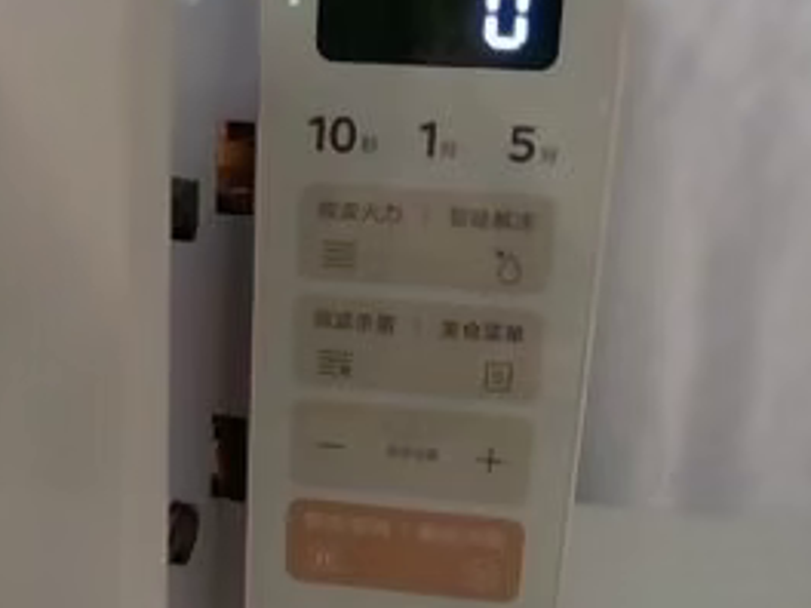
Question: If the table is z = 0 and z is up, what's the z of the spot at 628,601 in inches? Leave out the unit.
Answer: 0.0

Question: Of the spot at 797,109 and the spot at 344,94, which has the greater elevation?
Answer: spot at 344,94

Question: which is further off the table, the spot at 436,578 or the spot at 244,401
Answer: spot at 244,401

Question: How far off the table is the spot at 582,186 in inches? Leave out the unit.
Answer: 7.1

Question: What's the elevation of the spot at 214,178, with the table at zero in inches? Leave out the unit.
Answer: 6.9

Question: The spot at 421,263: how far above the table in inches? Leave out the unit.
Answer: 6.3

